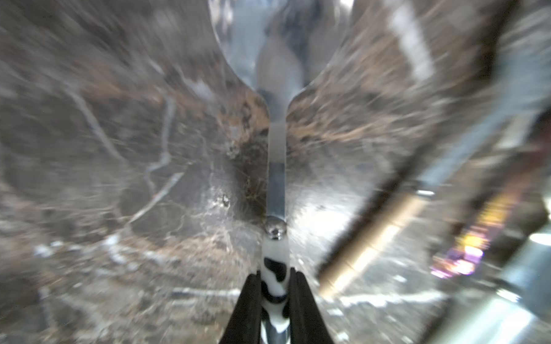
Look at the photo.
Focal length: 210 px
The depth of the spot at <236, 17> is 3.2 inches.
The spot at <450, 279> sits 5.1 inches from the camera.
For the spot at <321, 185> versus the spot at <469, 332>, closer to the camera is the spot at <321, 185>.
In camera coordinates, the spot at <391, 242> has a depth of 4.8 inches.
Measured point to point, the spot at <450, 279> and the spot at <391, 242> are 1.9 inches apart.
